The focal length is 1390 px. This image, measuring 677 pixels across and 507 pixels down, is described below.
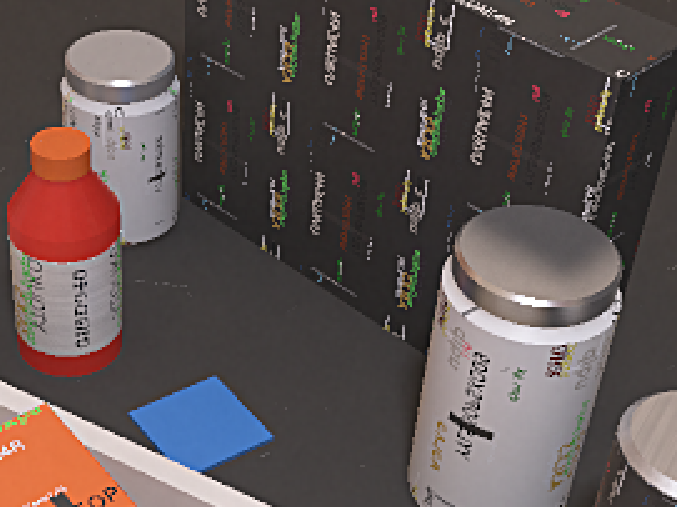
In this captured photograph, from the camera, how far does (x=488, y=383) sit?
613 mm

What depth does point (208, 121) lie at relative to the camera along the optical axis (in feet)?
2.735

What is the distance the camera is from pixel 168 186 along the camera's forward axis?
2.716 feet

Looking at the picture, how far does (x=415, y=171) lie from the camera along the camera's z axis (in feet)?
2.390

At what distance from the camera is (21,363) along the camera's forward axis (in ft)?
2.458

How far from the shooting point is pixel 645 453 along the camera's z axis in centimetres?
56.3

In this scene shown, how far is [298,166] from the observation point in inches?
31.20

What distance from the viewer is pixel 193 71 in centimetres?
82.4
